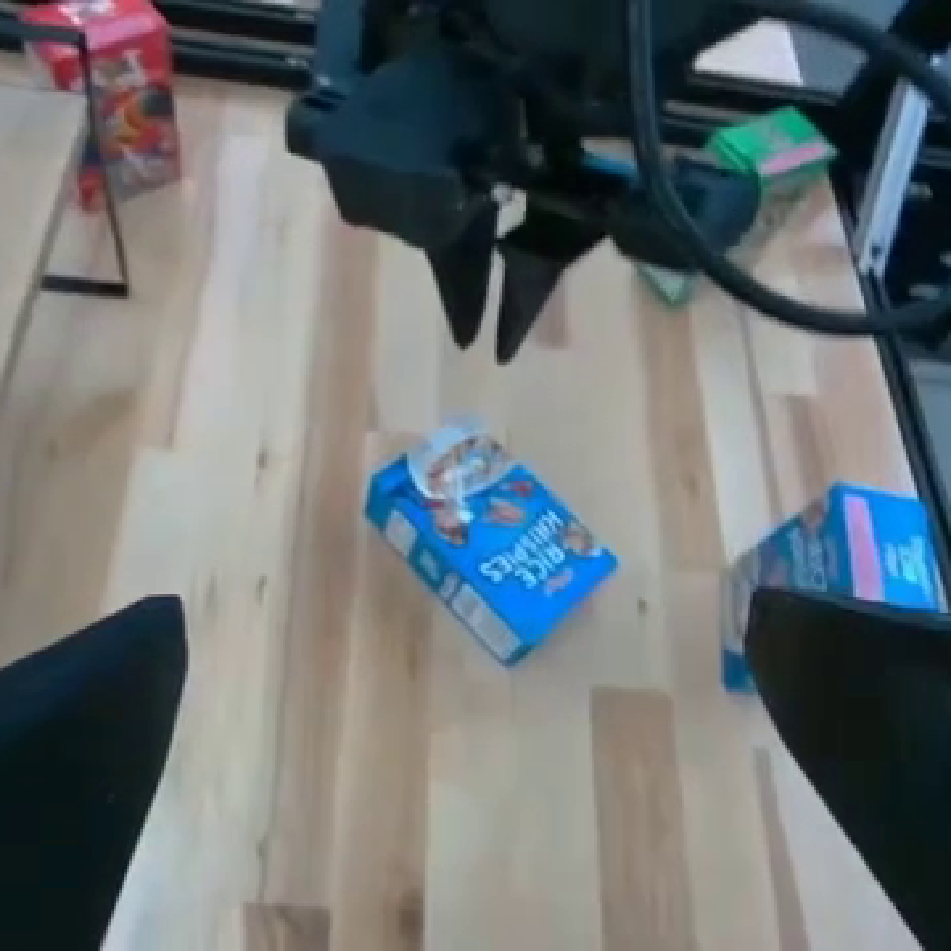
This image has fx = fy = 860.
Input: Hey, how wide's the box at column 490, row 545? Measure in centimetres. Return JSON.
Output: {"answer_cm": 8.6}
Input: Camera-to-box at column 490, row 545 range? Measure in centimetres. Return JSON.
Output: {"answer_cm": 45.2}
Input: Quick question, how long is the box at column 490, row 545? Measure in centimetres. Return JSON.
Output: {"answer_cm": 12.2}
